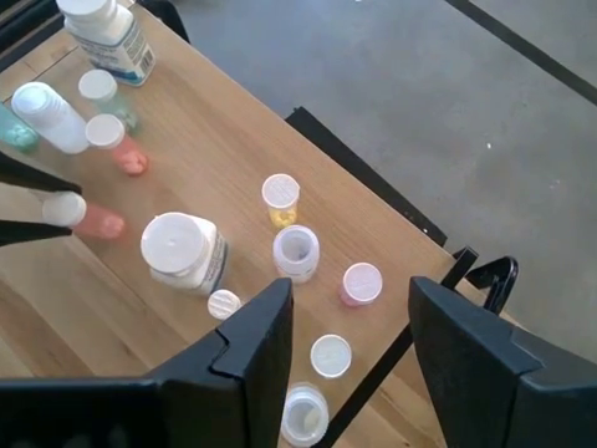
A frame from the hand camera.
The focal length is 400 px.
<question>Check whether the pink bottle at <105, 131> sits less than 60 cm away from the jaw tips. True or false?</question>
<answer>True.</answer>
<question>Check whether the white cap at <331, 352> sits less than 40 cm away from the jaw tips. True or false?</question>
<answer>True.</answer>
<question>Check whether the white-capped bottle at <41, 107> sits less than 20 cm away from the jaw tips. True or false?</question>
<answer>False.</answer>
